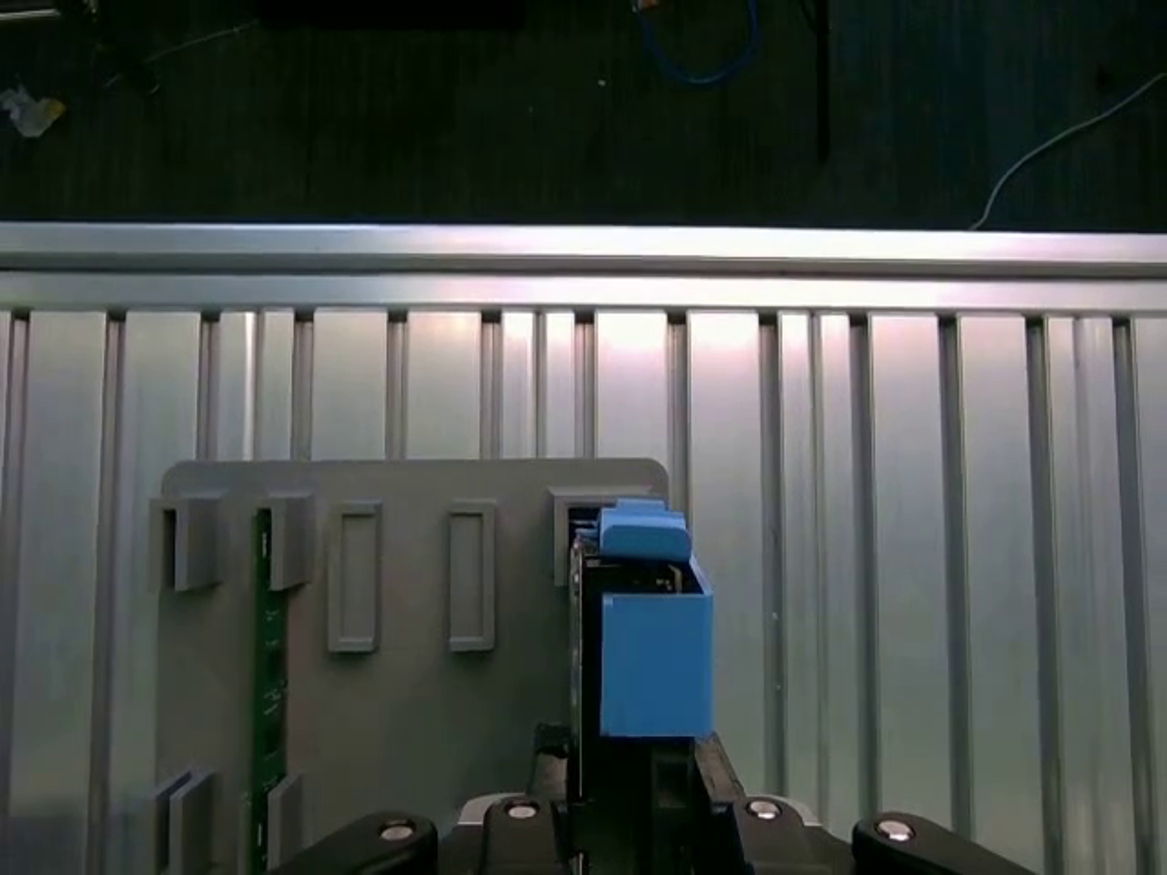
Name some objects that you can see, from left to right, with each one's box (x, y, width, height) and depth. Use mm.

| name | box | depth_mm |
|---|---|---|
| gray plastic tray | [151, 459, 516, 414] | 289 |
| green circuit board | [248, 509, 38, 366] | 272 |
| blue cable | [636, 0, 123, 86] | 1160 |

